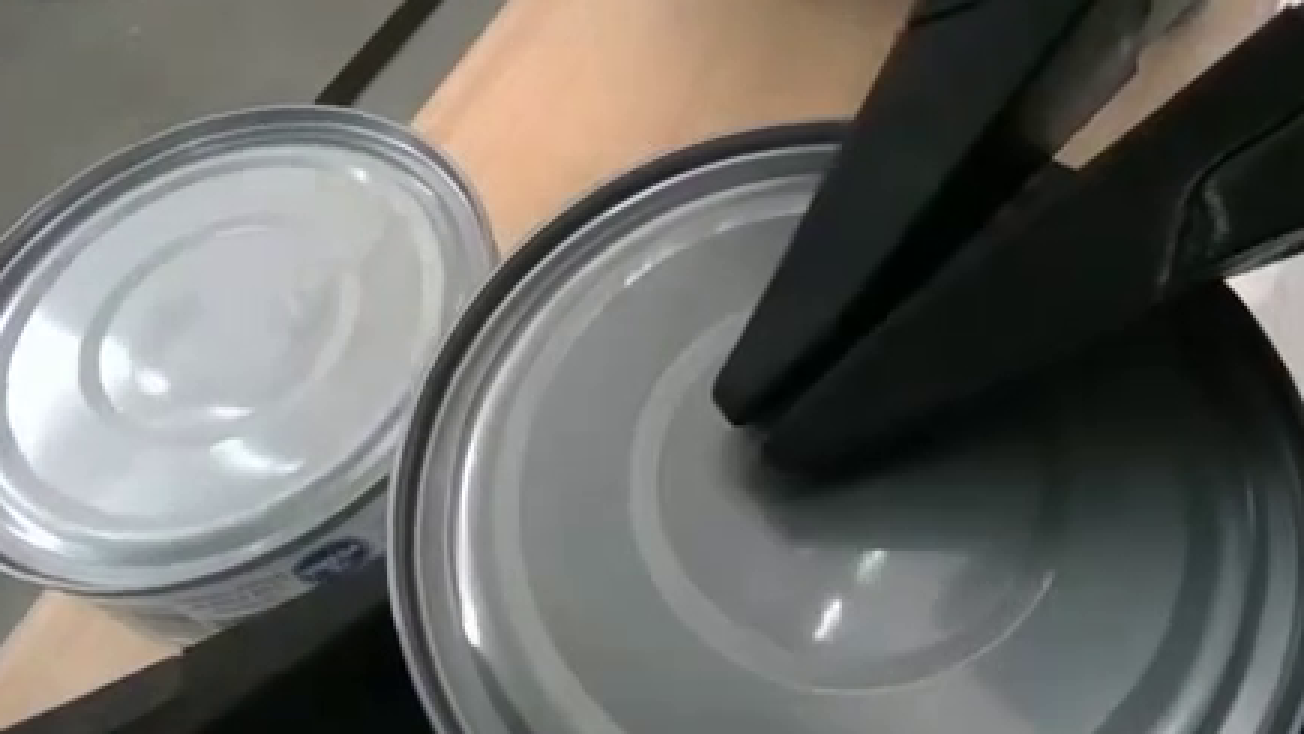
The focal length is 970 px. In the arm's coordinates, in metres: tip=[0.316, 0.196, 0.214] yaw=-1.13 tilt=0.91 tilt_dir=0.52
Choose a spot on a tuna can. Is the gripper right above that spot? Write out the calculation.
Tuna can: pixel (897, 699)
Going straight down, the gripper lands at: (844, 576)
Offset right in the picture: about 0.004 m
Offset up in the picture: about -0.020 m
Picture right, in the arm's axes = (cos(yaw), sin(yaw)) = (cos(-1.13), sin(-1.13)) = (0.427, -0.904)
Picture up, in the arm's axes = (-sin(yaw), cos(yaw)) = (0.904, 0.427)
Move = offset right * picture right + offset up * picture up = 0.004 * (0.427, -0.904) + (-0.020) * (0.904, 0.427) = (-0.016, -0.012) m
Goal = tip + move = (0.316, 0.196) + (-0.016, -0.012) = (0.300, 0.184) m
Distance to move = sqrt((-0.016)^2 + (-0.012)^2) = 0.02000 m
Lined up (within 0.02 m)? 0.02000 >= 0.02, so no
